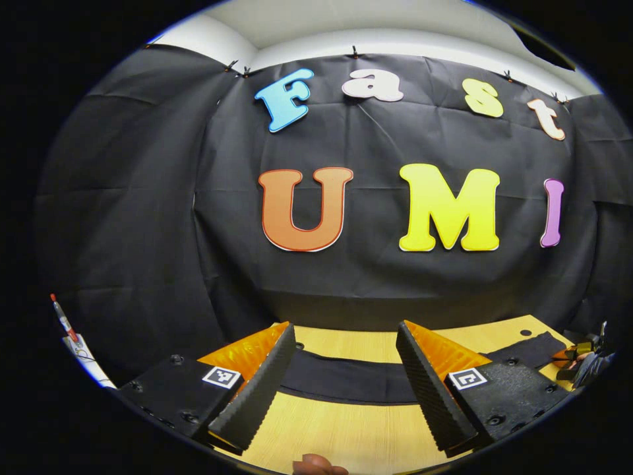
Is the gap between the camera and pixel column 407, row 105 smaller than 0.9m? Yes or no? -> Yes.
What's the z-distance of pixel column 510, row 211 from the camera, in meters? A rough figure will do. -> Approx. 0.50m.
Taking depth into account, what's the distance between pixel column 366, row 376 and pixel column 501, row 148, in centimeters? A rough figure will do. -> Approx. 101cm.
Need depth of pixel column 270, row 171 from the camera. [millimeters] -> Approx. 742mm.
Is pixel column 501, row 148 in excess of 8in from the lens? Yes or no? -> Yes.
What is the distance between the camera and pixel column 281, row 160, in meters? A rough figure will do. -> Approx. 0.73m.
